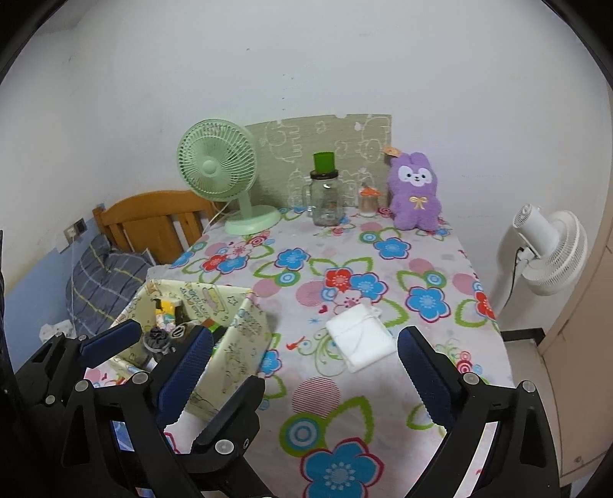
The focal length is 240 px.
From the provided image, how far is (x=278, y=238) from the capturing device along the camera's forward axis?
0.586 m

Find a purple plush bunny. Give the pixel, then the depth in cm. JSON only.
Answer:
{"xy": [416, 192], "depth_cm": 51.3}

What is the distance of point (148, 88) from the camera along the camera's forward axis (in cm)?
55.6

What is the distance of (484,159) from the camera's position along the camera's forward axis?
49.9 centimetres

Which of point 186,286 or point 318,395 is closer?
point 318,395

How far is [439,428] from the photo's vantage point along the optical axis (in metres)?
0.185

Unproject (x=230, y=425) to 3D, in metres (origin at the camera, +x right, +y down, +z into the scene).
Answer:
(-0.030, 0.065, 0.075)

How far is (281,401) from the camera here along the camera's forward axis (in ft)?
0.821

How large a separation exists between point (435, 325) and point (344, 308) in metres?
0.148

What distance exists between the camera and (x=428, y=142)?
1.747 feet

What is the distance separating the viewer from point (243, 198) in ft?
2.079

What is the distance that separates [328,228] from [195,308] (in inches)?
15.24

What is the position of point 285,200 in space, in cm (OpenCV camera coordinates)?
(-6.1, -20.0, 74.6)

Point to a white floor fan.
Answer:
(548, 249)

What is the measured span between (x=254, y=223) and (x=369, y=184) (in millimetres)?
351

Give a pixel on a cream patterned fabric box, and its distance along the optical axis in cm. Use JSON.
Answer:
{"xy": [245, 345], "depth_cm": 25.2}

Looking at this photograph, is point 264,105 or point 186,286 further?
point 264,105

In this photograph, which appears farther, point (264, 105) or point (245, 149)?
point (264, 105)

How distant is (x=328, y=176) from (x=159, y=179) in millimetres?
707

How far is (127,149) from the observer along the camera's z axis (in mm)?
725

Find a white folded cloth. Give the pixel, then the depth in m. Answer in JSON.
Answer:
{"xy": [360, 341], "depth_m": 0.286}
